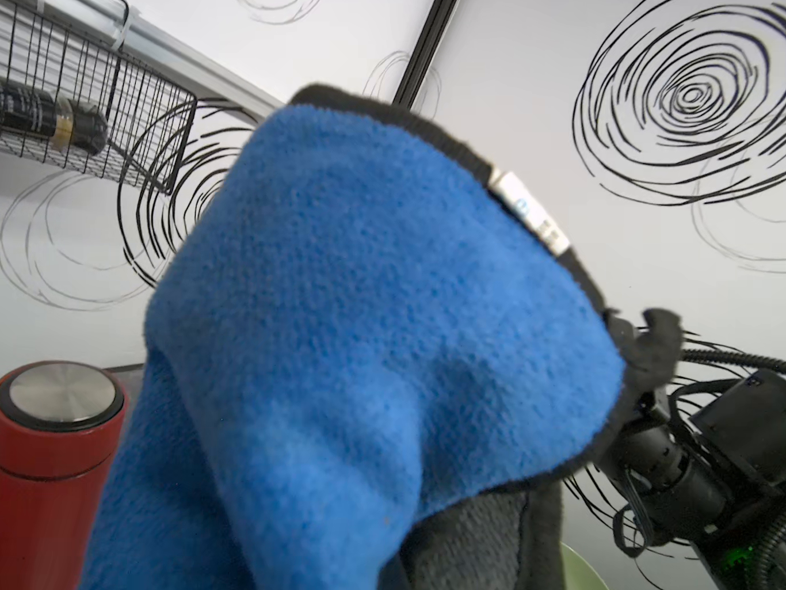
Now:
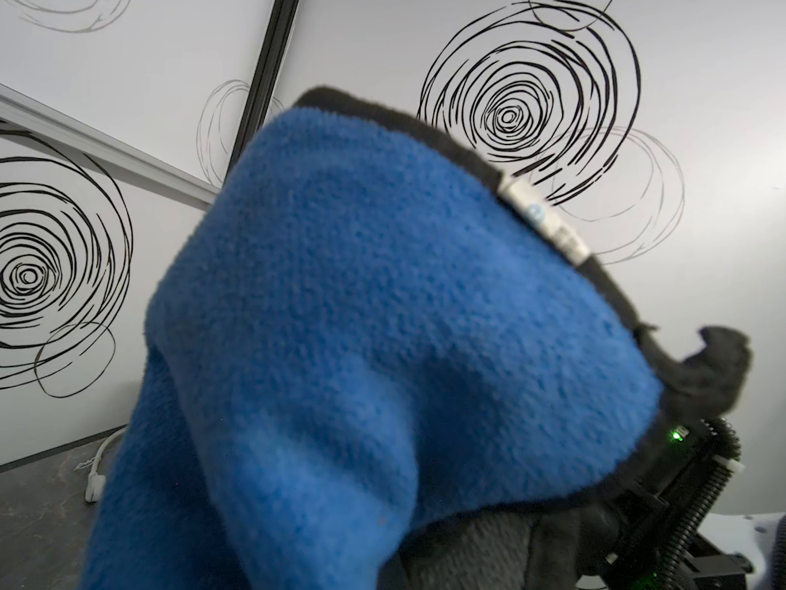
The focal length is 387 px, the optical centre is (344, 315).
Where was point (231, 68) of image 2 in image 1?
[395, 41]
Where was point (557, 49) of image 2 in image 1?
[778, 15]
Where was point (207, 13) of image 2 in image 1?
out of view
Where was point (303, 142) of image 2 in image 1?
on the gripper
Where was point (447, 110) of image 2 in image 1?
[618, 85]
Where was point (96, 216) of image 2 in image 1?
hidden
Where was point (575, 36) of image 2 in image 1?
out of view
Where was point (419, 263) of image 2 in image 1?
moved
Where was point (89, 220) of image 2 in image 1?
hidden
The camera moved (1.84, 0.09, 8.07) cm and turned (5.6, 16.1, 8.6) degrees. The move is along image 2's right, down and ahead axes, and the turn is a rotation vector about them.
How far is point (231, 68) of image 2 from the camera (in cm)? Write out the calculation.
Match in image 1: (395, 41)
Lens distortion: small, but non-square pixels can throw off triangulation
Estimated depth ≈ 66.3 cm
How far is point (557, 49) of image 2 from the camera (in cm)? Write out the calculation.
Match in image 1: (778, 15)
Lens distortion: small, but non-square pixels can throw off triangulation
Estimated depth ≈ 58.5 cm
